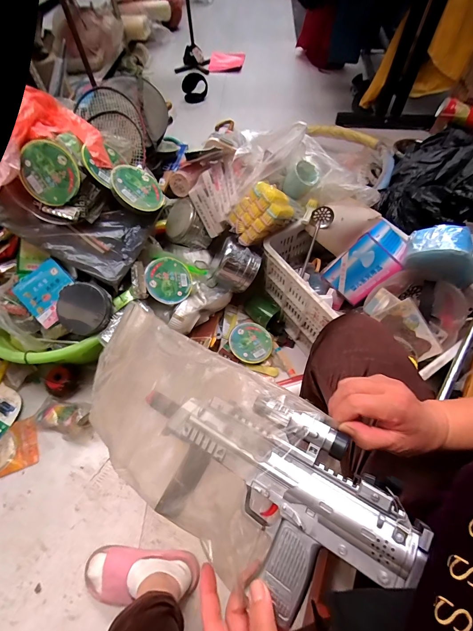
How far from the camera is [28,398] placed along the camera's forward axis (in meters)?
0.881

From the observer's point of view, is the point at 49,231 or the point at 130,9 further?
the point at 130,9

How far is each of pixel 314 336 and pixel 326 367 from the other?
1.216 ft

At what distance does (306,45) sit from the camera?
184.8 cm

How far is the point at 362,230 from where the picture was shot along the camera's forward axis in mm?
888

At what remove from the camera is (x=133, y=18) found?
175.0 centimetres

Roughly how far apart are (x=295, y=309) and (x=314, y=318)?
0.086 meters

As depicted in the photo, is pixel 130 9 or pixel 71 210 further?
pixel 130 9

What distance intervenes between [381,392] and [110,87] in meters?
0.997

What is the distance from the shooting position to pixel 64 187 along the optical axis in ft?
2.257

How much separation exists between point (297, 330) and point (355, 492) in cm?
70.5

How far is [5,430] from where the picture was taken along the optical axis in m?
0.818

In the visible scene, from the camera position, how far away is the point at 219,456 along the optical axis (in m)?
0.313

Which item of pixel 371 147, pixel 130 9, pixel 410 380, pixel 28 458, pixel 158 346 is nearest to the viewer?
pixel 158 346

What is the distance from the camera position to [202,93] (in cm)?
171.3

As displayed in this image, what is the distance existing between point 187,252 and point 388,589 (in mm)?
840

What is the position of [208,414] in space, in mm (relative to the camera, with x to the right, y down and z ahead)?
(-32, 115, 340)

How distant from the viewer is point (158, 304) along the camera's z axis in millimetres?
826

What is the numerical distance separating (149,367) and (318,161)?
859 mm

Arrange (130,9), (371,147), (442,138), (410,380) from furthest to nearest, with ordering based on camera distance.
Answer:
(130,9), (371,147), (442,138), (410,380)

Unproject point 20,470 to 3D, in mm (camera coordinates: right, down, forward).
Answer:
(-581, 417, 787)

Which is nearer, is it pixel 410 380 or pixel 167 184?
pixel 410 380

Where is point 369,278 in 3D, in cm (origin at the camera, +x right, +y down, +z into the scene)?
(36.0, -10.1, 79.3)
